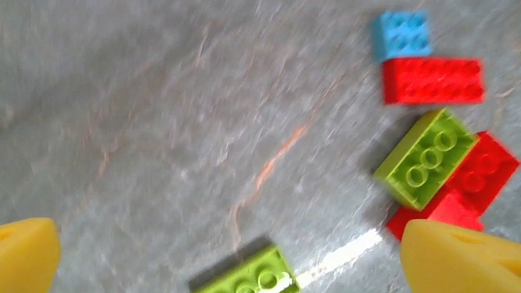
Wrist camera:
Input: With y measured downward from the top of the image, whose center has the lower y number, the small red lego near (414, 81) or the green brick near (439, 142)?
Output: the small red lego
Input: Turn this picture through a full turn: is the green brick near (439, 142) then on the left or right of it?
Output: right
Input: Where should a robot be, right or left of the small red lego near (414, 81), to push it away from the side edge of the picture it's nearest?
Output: right
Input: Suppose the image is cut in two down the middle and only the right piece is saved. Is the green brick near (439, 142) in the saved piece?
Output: yes
